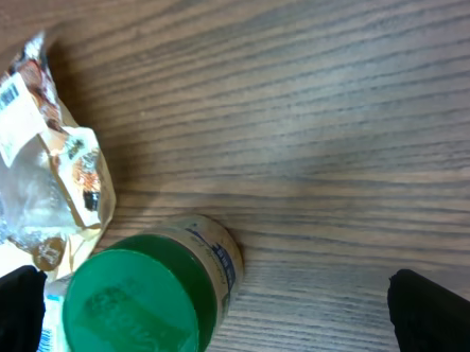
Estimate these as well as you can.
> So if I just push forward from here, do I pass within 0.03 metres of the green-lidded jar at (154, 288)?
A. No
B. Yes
A
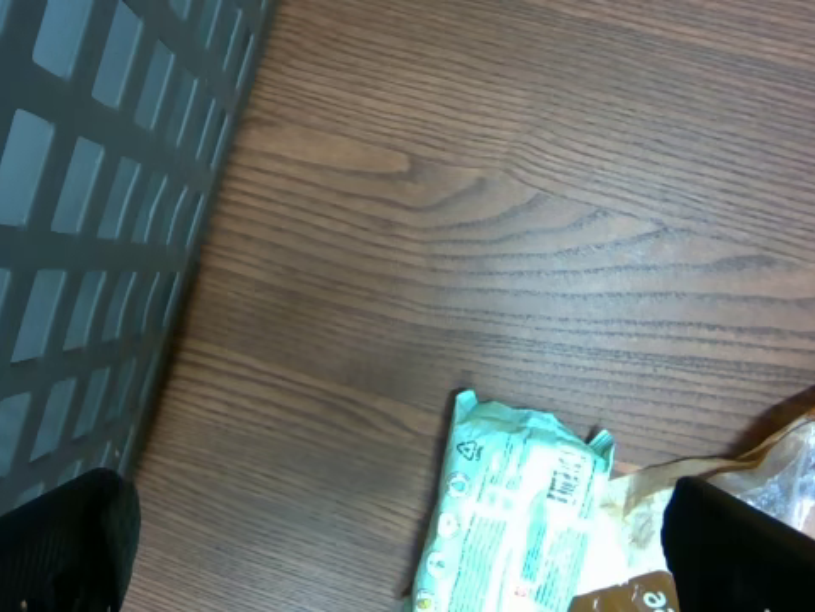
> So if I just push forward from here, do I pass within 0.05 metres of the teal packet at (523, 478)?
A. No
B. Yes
A
